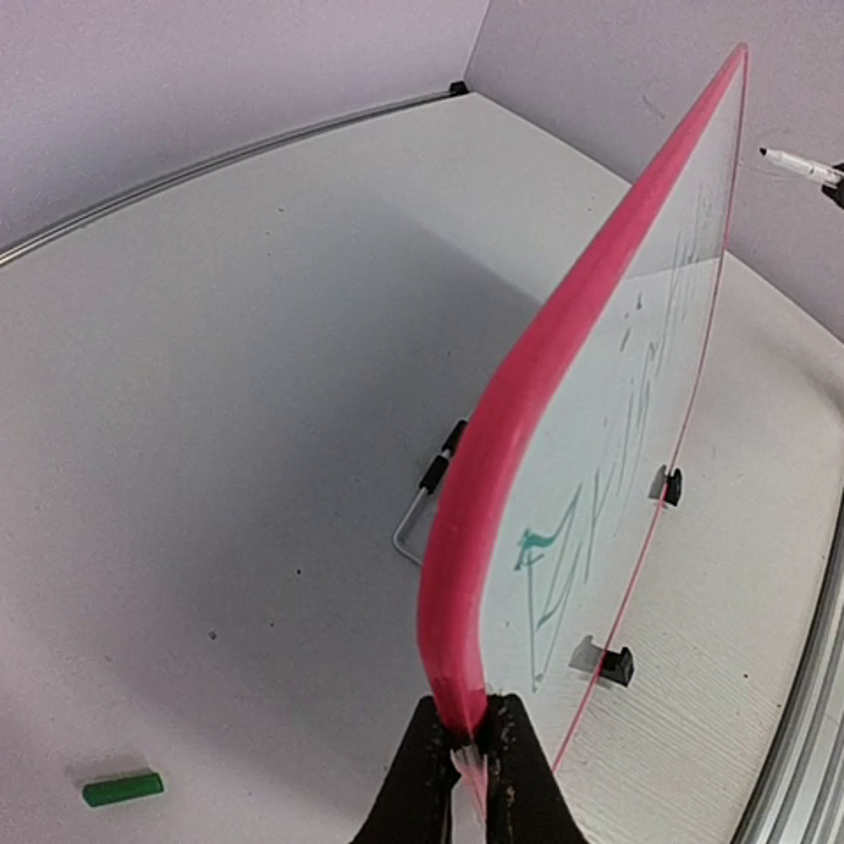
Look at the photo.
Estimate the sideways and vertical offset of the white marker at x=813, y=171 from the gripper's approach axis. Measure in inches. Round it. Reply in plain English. Aligning the claw with the white marker at x=813, y=171 in the gripper's own frame takes 7 inches right and 3 inches up.
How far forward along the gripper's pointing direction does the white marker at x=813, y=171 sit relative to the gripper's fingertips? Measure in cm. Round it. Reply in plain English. Only counting the approach direction, the white marker at x=813, y=171 is forward of the fingertip plane by 22 centimeters.
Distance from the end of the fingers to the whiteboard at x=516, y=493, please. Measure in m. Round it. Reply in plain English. The distance from the fingertips to the whiteboard at x=516, y=493 is 0.05 meters.
